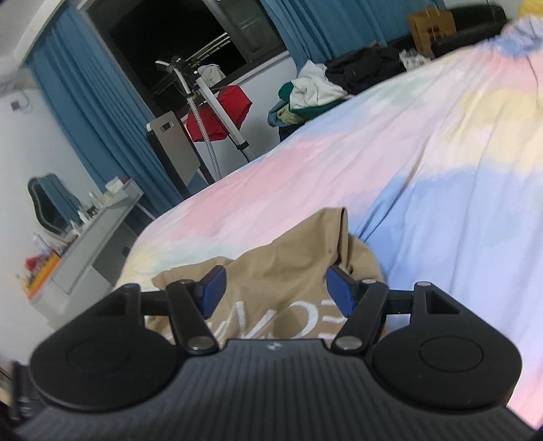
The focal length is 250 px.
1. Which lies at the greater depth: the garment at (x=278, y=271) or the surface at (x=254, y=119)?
The surface at (x=254, y=119)
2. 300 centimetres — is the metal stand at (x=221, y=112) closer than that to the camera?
Yes
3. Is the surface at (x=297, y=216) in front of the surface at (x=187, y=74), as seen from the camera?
Yes
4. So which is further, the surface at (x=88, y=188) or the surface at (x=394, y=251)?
The surface at (x=88, y=188)
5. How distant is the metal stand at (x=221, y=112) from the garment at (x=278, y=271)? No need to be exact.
106 centimetres
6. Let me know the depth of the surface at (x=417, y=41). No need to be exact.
116 centimetres
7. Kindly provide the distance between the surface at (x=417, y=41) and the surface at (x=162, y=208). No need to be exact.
228 centimetres
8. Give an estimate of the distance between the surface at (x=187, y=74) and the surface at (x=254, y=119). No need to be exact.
71 centimetres
